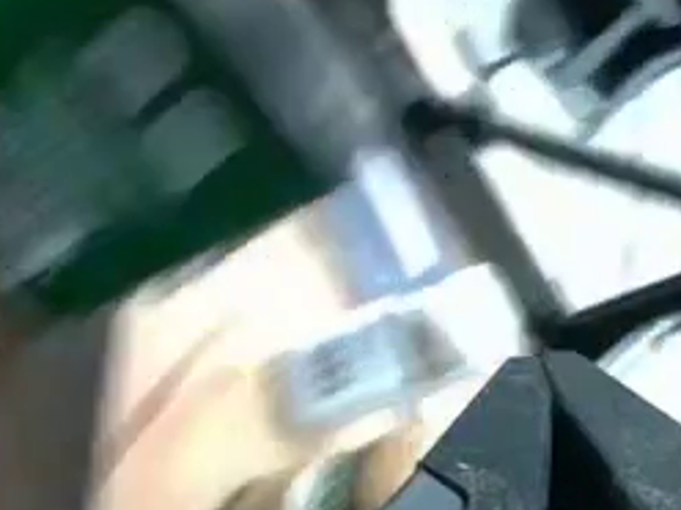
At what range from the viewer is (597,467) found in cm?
7.5

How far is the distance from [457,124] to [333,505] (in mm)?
383

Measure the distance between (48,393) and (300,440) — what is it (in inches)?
5.45

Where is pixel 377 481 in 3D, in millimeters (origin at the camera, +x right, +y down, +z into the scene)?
(14, 78, 310)

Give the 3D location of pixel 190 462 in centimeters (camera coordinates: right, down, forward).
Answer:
(-5.9, 8.3, 37.0)

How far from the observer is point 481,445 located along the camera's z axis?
0.077m

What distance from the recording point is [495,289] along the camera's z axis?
26.44 inches

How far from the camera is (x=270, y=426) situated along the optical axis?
416mm

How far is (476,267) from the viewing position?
655 millimetres

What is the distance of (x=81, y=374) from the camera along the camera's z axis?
34.3cm

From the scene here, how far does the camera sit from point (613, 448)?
75mm

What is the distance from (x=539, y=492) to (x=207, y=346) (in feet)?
1.120

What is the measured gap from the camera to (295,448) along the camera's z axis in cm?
42.6

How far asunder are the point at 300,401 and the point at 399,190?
0.215 m

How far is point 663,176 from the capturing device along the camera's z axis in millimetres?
610

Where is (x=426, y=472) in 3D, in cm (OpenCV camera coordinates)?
(0.7, 1.8, 7.3)
